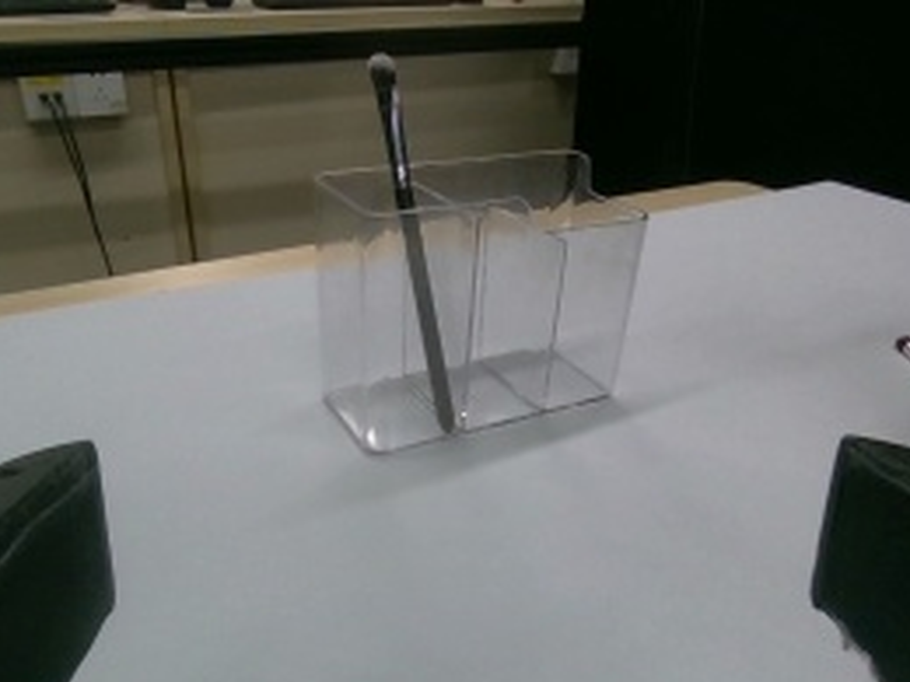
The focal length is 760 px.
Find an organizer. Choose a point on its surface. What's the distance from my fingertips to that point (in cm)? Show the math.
Where the fingertips would meet: at (455, 463), depth ≈ 11.2 cm
Organizer: at (530, 246), depth ≈ 28.8 cm
Ahead = object depth - fingertip depth = 28.8 - 11.2 = 17.6 cm
Right of the fingertips ≈ 4.5 cm
Down from the fingertips ≈ -7.2 cm
Distance = sqrt(ahead^2 + right^2 + down^2) = sqrt(17.6^2 + 4.5^2 + (-7.2)^2) = 19.5 cm
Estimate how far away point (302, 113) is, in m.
1.55
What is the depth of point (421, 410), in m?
0.31
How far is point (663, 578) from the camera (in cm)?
25.1
